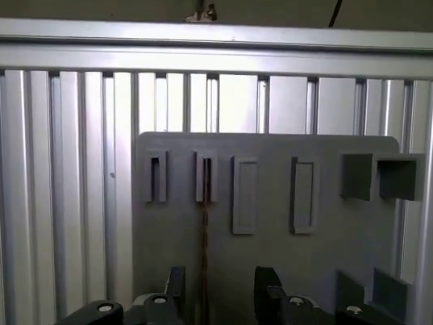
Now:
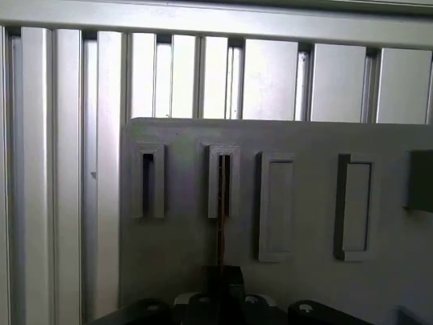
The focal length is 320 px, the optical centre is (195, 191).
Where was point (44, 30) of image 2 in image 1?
[76, 72]
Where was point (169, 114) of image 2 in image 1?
[166, 129]
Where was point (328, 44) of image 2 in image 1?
[280, 76]
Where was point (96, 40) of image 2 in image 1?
[112, 78]
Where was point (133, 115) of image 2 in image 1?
[140, 130]
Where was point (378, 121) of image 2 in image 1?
[319, 130]
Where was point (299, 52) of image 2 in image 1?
[260, 81]
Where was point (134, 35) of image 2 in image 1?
[139, 74]
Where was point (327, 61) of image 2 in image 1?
[280, 88]
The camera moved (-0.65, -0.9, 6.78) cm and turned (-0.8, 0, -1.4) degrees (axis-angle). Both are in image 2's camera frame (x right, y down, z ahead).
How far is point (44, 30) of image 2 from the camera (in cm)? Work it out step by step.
In image 1: (76, 72)
Lens distortion: small
Corrected for the turn = (76, 72) rotated by (0.8, 0, 1.4) degrees = (78, 64)
Shift in x = 78 − 44 = 34 px
Pixels from centre = 78 − 195 = -117 px
Depth = (focal length × move right − pixels from centre × move ahead) ÷ shift = (320 × (-0.65) − (-117) × 6.78) ÷ 34 = (-208 − (-793.26)) ÷ 34 = 585.26 ÷ 34 = 17.2 cm
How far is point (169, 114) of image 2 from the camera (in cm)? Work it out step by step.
In image 1: (166, 129)
Lens distortion: small
Corrected for the turn = (166, 129) rotated by (0.8, 0, 1.4) degrees = (168, 124)
Shift in y = 124 − 114 = 10 px
Pixels from centre = 124 − 191 = -67 px
Depth = (focal length × move down − pixels from centre × move ahead) ÷ shift = (320 × (-0.9) − (-67) × 6.78) ÷ 10 = (-288 − (-454.26)) ÷ 10 = 166.26 ÷ 10 = 16.6 cm
